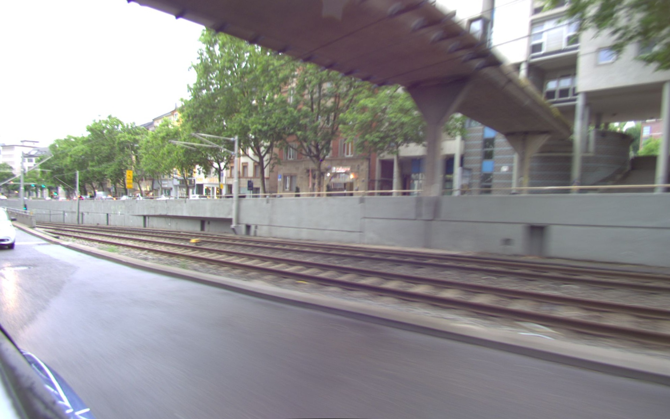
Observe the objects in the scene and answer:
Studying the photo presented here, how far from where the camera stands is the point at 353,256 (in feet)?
41.5

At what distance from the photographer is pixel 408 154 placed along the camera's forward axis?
32.3 m

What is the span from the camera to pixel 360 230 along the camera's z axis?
14763 mm

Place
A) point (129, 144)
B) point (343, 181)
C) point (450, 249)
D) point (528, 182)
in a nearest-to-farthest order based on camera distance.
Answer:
point (450, 249), point (528, 182), point (343, 181), point (129, 144)

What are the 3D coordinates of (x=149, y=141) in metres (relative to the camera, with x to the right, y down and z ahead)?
(-32.57, -11.79, 62.90)

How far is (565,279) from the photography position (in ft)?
24.0

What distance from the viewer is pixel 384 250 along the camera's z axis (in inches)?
524

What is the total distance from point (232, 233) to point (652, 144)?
50319 mm

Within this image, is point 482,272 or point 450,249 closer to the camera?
point 482,272

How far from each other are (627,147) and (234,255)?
28558 millimetres

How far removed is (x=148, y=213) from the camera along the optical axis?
3063cm

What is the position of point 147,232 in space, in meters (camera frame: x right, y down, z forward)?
(-16.33, 2.07, 31.26)

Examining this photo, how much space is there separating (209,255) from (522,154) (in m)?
19.0

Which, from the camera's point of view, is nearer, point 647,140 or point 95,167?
point 647,140

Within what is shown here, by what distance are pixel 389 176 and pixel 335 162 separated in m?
6.19

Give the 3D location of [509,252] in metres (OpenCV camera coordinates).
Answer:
(5.70, 1.38, 11.06)

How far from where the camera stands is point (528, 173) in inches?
838

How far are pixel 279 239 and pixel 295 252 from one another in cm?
405

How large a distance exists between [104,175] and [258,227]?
67.8 m

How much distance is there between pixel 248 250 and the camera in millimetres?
14540

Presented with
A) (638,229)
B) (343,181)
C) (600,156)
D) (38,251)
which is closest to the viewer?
(638,229)

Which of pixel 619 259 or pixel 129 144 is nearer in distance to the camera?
pixel 619 259

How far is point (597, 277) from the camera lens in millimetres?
8091
